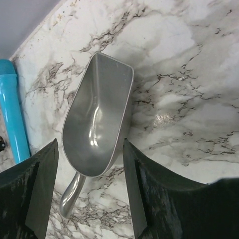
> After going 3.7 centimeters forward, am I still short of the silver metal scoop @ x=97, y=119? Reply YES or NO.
YES.
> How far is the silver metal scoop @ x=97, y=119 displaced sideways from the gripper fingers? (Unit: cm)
0.5 right
